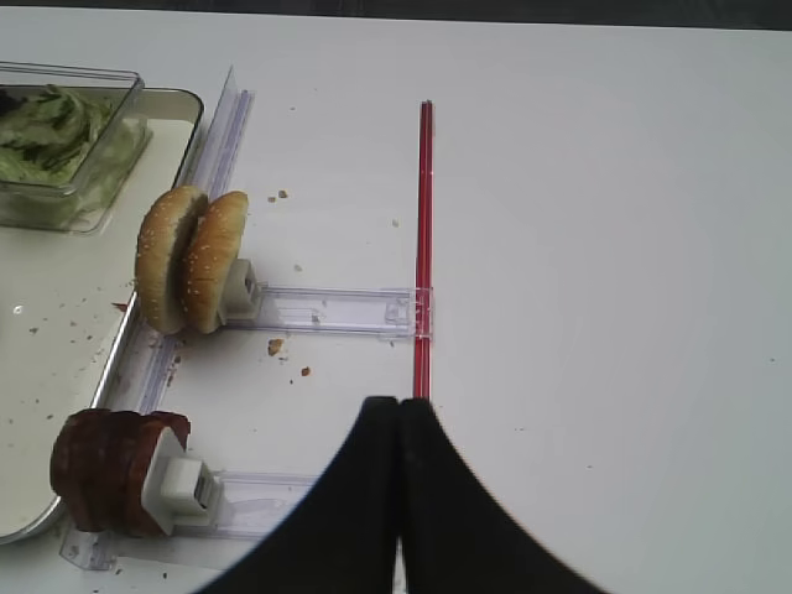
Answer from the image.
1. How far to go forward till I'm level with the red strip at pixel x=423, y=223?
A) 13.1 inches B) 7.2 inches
A)
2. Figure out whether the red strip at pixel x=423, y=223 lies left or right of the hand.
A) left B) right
B)
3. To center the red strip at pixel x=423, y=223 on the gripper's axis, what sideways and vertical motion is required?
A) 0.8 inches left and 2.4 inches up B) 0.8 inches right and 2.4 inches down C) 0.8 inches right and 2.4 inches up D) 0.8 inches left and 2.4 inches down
B)
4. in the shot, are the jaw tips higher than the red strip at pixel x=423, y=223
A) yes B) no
B)
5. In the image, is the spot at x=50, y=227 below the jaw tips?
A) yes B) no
B)
